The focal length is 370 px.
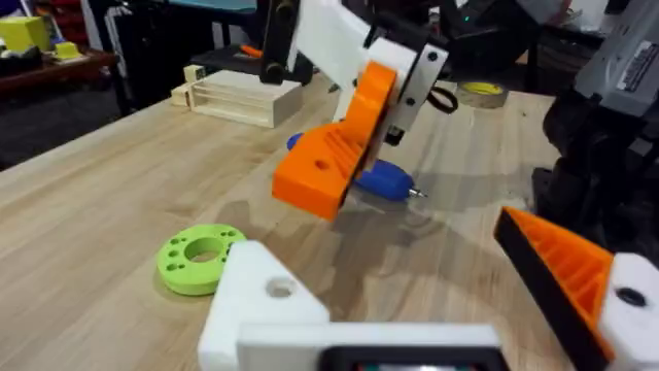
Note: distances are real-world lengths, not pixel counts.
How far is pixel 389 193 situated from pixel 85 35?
3604 mm

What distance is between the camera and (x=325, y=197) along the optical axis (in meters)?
0.18

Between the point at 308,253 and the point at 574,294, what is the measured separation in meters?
0.31

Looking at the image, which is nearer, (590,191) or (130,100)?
(590,191)

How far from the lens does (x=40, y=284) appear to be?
360 millimetres

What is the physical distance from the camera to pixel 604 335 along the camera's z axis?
0.10 meters

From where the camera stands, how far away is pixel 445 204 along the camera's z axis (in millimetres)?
488

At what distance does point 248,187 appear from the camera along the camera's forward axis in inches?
20.14

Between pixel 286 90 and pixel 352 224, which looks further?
pixel 286 90

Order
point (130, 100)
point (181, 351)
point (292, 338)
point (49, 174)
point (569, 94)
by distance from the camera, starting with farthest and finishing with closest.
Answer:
point (130, 100), point (49, 174), point (569, 94), point (181, 351), point (292, 338)

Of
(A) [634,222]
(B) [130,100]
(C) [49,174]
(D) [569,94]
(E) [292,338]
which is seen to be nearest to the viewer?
(E) [292,338]

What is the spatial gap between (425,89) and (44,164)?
0.56 m

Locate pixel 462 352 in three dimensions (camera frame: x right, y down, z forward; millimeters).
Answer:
(35, 42, 98)

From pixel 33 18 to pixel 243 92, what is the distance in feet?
3.93

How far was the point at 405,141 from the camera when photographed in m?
0.64

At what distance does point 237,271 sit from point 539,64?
178.7 centimetres

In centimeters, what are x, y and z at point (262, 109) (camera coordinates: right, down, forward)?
(-11.5, -14.1, 66.6)

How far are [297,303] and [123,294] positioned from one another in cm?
29.9

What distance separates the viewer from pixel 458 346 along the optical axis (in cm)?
10.0

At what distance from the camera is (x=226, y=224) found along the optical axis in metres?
0.44

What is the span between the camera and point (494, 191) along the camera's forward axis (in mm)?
517

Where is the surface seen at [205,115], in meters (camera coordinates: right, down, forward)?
(-0.229, -0.139, 0.708)
